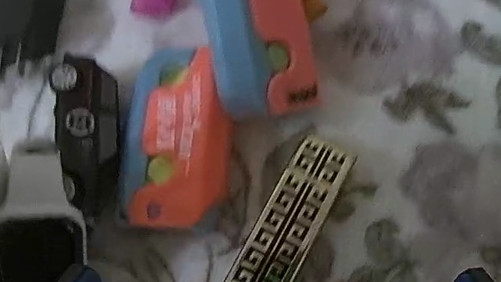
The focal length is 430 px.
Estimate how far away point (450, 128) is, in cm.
16.3
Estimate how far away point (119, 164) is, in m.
0.155
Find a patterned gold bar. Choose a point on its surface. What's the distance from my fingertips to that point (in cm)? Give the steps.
Where the fingertips would meet: at (276, 262), depth ≈ 12.9 cm
Patterned gold bar: at (259, 280), depth ≈ 13.9 cm
Forward = object depth − fingertip depth = 13.9 − 12.9 = 1.0 cm
Right of the fingertips ≈ -0.6 cm
Down from the fingertips ≈ 0.9 cm
Distance = √(forward² + right² + down²) = √(1.0² + (-0.6)² + 0.9²) = 1.5 cm
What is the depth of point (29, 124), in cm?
17.9
